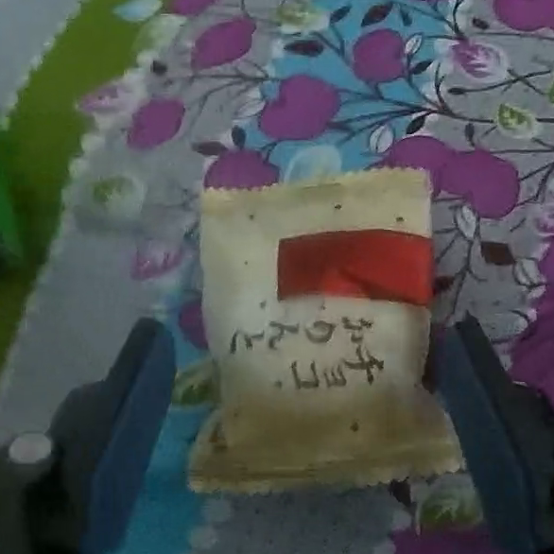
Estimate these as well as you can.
How wide is the yellow bread packet near (326, 399), for grasping purposes?
=> 48 mm
the depth at the yellow bread packet near (326, 399)?
=> 117 mm
